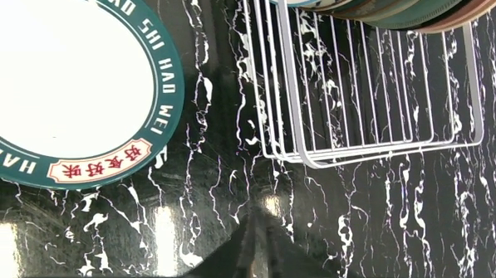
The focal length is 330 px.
Gust hitting the rack at column 336, row 82 on its outward-facing side: would it move left or right in the photo? Left.
If the gripper is at the image centre, which way, left or right, must it move in the image to get away from the plate at column 93, row 80? Right.
